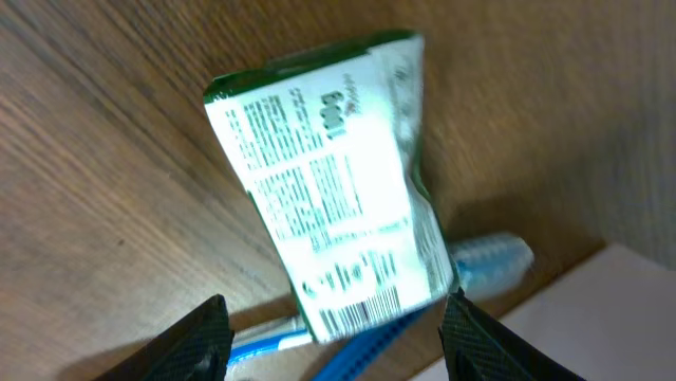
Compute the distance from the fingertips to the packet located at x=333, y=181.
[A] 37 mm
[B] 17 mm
A
